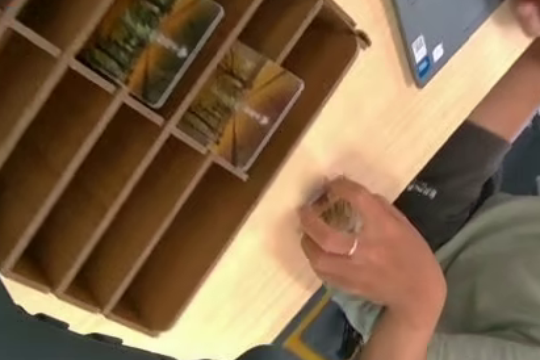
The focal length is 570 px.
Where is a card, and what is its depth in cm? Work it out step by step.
Location: (250, 92)
Edge pixels: (211, 148), (271, 62)
Apparent span = sqrt((271 - 211)^2 + (148 - 62)^2) = 105 px
Physical span: about 5.3 cm
Depth = focal length * physical span / apparent span = 570 * 5.3 / 105 = 28.8 cm
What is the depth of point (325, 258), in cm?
54.9
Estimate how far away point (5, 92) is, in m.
0.249
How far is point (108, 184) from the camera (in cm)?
27.8
